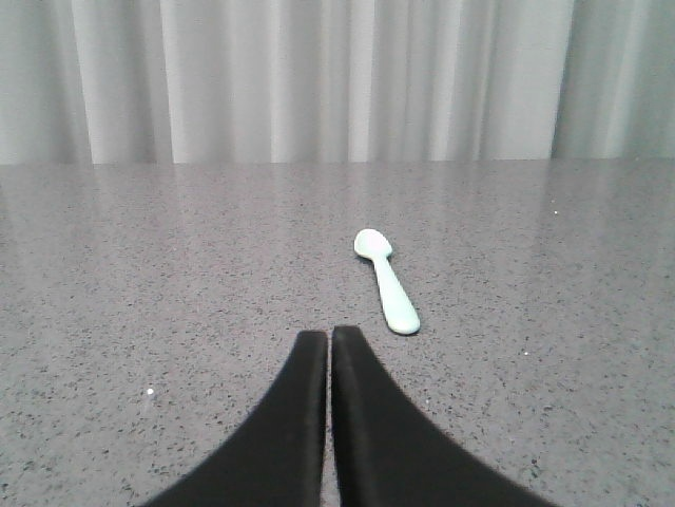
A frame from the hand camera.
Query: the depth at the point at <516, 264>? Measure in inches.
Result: Close to 17.8 inches.
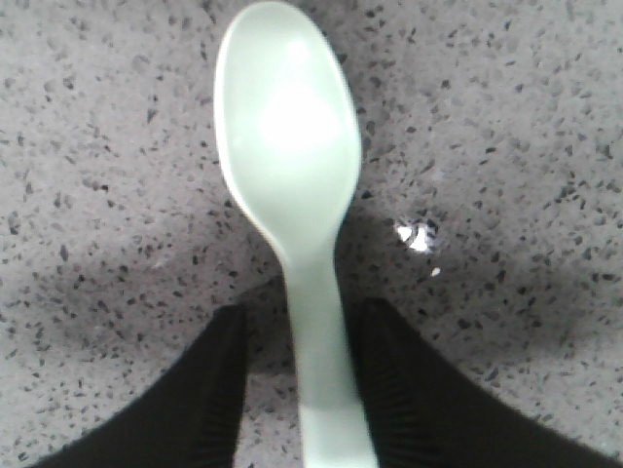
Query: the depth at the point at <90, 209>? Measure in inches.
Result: Close to 5.0 inches.
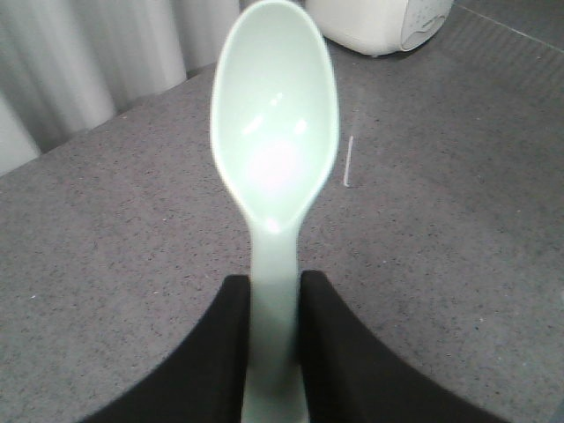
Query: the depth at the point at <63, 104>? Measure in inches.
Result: Close to 25.3 inches.
